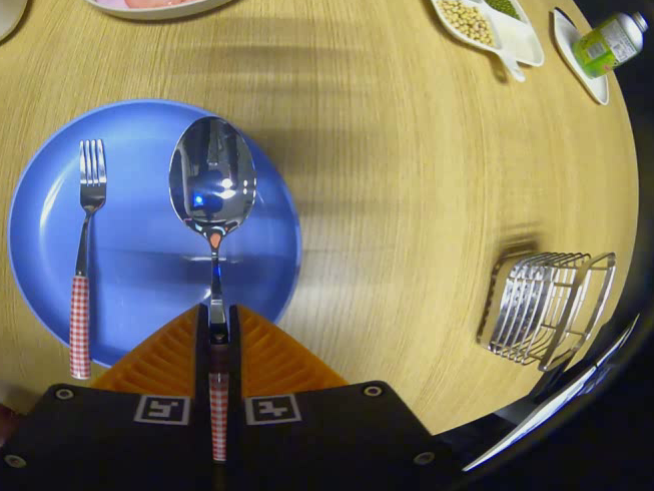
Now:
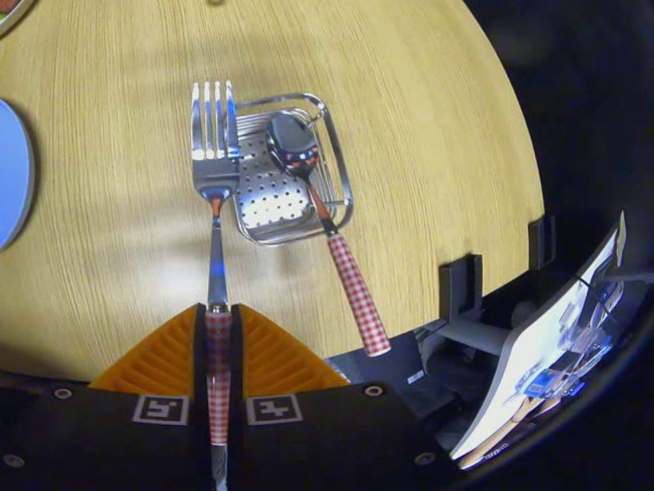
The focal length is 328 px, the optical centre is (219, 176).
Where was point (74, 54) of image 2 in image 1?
[348, 87]
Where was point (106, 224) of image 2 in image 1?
[357, 340]
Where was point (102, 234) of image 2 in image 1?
[347, 351]
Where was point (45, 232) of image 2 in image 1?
hidden
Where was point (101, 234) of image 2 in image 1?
[346, 351]
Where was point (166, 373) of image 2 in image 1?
on the gripper
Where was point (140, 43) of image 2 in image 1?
[437, 105]
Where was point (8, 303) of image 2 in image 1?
hidden
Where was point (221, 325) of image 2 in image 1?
on the gripper
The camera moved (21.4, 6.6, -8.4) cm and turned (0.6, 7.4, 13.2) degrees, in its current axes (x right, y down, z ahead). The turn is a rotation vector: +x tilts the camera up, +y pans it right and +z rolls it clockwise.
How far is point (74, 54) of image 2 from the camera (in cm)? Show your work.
In image 1: (348, 87)
Lens distortion: too large to triangulate
Depth by eye: about 32.5 cm
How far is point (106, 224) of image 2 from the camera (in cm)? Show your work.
In image 1: (357, 340)
Lens distortion: too large to triangulate
Depth by eye: about 29.7 cm
